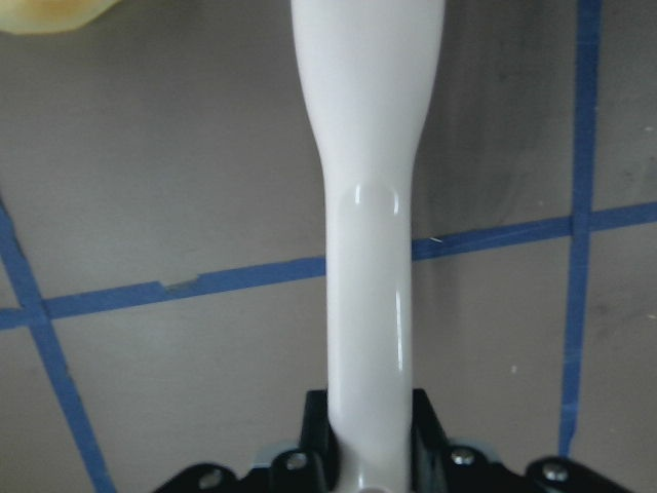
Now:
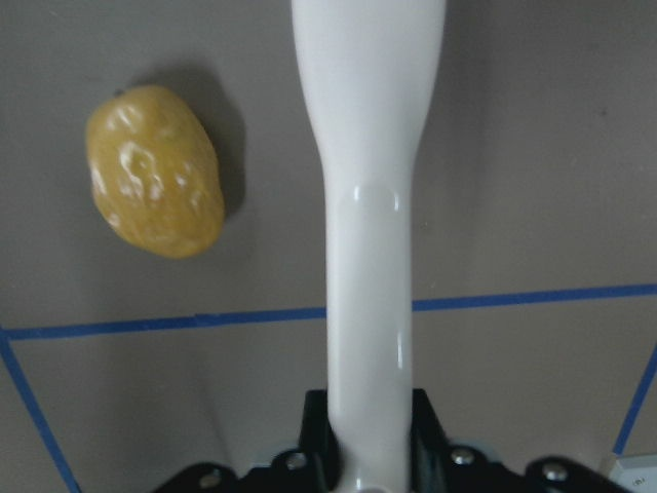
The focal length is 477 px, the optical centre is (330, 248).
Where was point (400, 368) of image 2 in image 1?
moved
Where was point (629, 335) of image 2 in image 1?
out of view
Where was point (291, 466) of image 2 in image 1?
on the gripper
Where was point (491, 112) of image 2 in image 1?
hidden
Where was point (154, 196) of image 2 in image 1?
out of view
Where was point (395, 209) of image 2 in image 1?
moved
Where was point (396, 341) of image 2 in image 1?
moved
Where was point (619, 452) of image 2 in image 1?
out of view
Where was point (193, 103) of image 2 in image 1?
out of view
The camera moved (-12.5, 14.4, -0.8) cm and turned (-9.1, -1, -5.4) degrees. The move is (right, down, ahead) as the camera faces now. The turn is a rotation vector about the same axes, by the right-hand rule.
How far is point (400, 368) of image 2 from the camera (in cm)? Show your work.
Same point in image 1: it moved, so can't triangulate
Depth by eye: about 13.3 cm
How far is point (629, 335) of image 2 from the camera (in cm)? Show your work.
Same point in image 1: out of view, so can't triangulate
Depth by eye: about 35.8 cm
